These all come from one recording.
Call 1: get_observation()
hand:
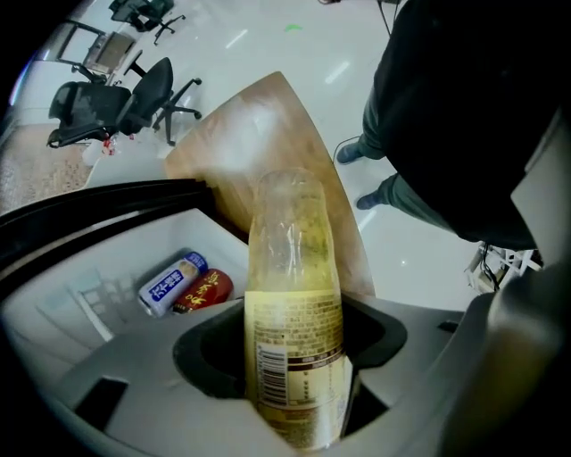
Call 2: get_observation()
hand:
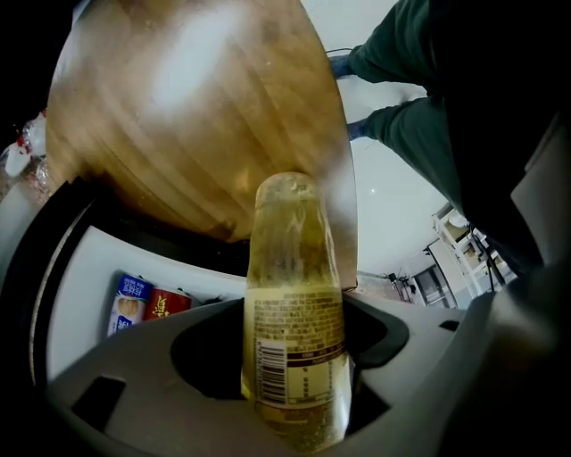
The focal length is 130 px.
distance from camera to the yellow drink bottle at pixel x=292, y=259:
9 centimeters
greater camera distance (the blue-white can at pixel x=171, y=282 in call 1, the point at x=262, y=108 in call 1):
the point at x=262, y=108 in call 1
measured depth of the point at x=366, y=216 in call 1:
95 centimeters
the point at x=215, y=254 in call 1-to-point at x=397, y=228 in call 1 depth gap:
68 centimeters
